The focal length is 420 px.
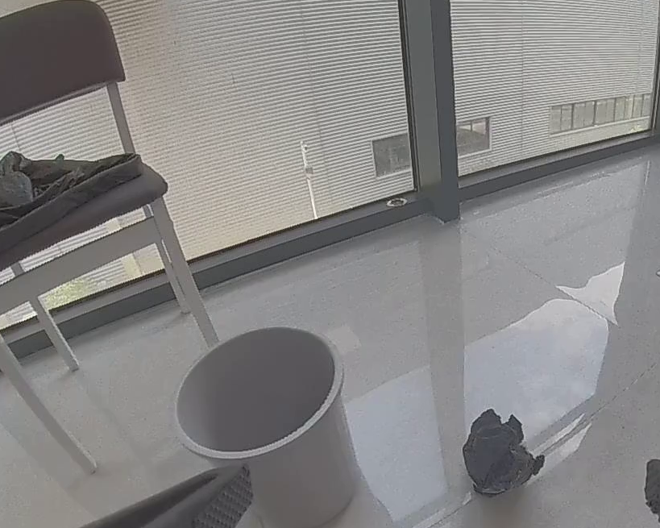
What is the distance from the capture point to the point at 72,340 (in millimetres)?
1135

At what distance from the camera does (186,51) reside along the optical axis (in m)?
1.033

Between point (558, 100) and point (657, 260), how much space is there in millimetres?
860

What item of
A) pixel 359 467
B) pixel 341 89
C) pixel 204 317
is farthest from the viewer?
pixel 341 89

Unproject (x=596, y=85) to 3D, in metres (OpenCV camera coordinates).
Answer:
(1.122, -0.797, 1.475)

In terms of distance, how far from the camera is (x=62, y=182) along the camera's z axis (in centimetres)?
62.4

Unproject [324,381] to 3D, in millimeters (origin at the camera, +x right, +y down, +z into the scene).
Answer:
(-12, 169, 603)

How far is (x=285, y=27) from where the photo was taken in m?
1.078

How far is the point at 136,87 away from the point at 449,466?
1.120m

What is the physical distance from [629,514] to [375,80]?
1247 mm

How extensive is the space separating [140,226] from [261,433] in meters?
0.382

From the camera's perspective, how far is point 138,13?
3.130 ft

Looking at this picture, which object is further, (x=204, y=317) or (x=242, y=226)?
(x=242, y=226)

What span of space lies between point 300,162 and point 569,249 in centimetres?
82.9

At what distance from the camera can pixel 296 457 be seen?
0.456 m

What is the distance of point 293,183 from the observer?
1.278m

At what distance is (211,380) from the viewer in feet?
1.972

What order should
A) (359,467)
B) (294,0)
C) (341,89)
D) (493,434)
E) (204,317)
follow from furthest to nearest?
(341,89)
(294,0)
(204,317)
(359,467)
(493,434)

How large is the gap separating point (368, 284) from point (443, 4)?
2.594 ft

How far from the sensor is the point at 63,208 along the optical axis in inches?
23.26

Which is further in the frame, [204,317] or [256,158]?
[256,158]

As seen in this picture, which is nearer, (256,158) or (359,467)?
(359,467)

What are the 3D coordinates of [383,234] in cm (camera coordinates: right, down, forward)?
(16.7, -9.2, 130.6)
